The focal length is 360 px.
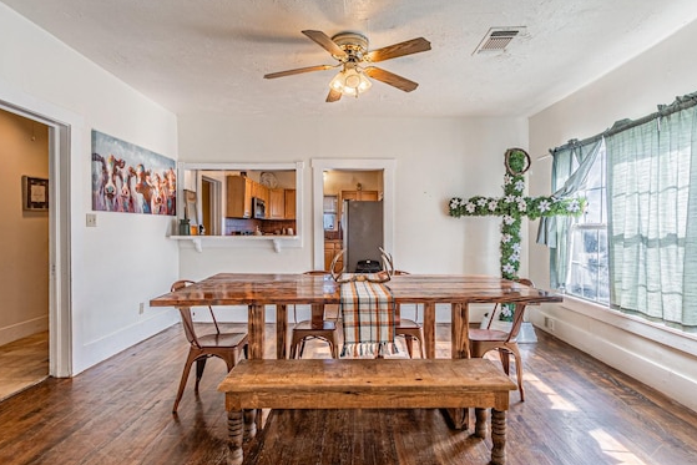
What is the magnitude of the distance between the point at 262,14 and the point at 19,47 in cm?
165

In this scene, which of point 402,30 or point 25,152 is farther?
point 25,152

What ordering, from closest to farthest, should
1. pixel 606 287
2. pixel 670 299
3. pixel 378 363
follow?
pixel 378 363 → pixel 670 299 → pixel 606 287

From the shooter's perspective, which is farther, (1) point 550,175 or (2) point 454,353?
(1) point 550,175

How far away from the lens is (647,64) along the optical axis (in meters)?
2.65

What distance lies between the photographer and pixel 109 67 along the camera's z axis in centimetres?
320

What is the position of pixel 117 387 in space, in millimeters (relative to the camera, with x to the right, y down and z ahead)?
(-1701, 1143, 2756)

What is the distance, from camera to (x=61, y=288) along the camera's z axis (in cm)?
292

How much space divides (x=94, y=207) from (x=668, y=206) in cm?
446

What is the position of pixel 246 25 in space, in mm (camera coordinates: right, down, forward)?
(-688, -1404, 2459)

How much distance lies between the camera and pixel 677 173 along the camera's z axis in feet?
7.68

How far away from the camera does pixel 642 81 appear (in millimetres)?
2701

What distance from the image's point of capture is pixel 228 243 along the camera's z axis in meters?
4.58

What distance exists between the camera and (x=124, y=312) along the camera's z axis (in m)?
3.56

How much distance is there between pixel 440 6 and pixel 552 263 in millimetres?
2905

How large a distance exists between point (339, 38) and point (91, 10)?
1.57 metres

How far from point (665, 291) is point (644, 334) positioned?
431mm

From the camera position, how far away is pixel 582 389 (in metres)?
2.58

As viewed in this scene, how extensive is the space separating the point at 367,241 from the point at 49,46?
3.37m

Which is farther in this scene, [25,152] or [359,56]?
[25,152]

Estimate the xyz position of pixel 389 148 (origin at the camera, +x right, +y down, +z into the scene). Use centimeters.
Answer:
(52, -105, 449)

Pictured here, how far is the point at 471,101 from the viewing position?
3.87 m

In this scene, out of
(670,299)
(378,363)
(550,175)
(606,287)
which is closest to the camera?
(378,363)
